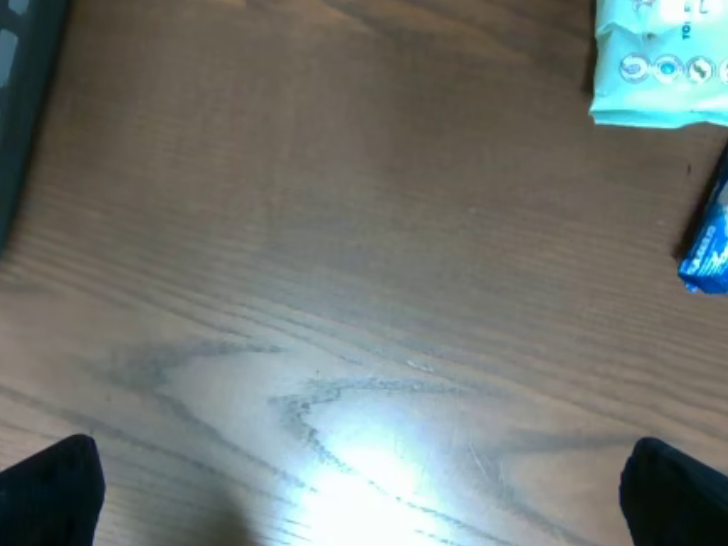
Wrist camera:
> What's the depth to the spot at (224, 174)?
Maybe 306 millimeters.
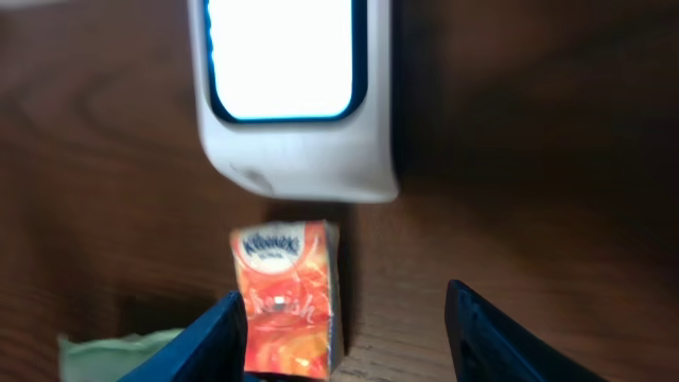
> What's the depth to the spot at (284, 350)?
Maybe 155 millimeters.
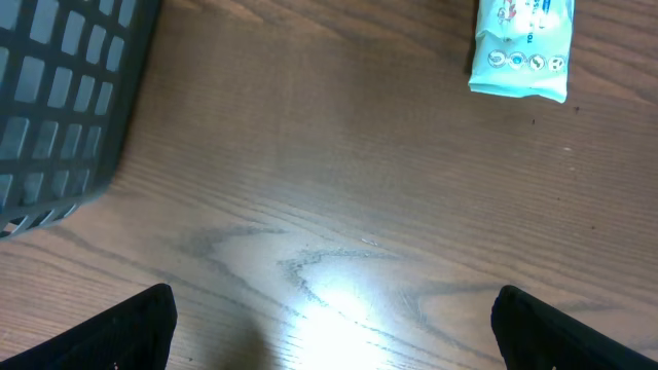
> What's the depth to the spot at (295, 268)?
Maybe 312 millimeters.
